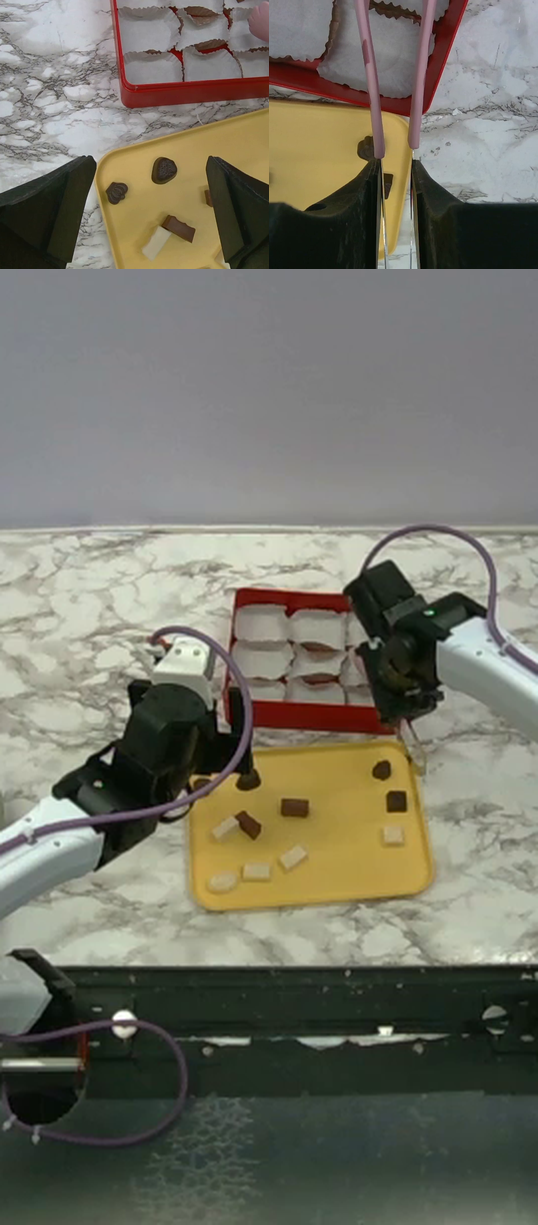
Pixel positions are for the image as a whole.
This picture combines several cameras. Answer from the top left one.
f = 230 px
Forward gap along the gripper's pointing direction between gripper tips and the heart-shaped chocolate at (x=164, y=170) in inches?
Still 2.2 inches.
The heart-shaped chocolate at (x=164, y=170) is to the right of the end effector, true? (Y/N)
Y
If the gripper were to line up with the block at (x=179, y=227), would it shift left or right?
Right for the block at (x=179, y=227).
